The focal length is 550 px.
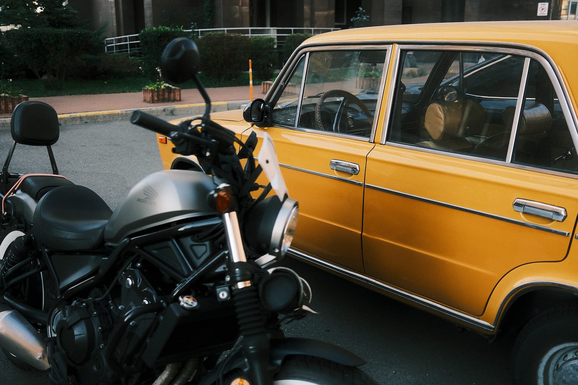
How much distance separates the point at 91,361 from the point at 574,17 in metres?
21.3

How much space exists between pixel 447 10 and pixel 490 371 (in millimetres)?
19075

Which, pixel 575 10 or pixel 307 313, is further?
pixel 575 10

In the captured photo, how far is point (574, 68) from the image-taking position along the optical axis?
101 inches

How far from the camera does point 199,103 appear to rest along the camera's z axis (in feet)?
42.6

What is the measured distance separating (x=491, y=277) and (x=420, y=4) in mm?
27095

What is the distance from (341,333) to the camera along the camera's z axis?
367 centimetres

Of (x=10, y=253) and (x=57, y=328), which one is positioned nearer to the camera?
(x=57, y=328)

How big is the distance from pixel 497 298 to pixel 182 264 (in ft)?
5.30

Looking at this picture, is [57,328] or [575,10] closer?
[57,328]

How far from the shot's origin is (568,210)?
2.48m

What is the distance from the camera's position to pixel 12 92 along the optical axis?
11688 mm

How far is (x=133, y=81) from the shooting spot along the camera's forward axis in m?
18.5

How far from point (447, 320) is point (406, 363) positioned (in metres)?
0.37

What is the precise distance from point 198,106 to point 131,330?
1084cm

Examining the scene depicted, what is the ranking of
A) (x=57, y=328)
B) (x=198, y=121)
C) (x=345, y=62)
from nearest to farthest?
(x=57, y=328) < (x=345, y=62) < (x=198, y=121)

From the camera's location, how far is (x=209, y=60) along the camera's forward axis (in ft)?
56.9

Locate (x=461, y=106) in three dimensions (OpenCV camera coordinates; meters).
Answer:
(1.05, -0.53, 3.36)

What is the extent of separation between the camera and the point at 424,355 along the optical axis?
11.3 ft

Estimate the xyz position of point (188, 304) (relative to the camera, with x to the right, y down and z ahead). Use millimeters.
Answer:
(-386, 430, 2111)

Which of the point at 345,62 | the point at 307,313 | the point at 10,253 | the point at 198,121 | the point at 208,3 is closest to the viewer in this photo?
the point at 307,313

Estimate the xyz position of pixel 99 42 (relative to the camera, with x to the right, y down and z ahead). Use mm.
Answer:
(-6699, -5310, 19422)

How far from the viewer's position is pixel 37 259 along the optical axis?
10.2 feet
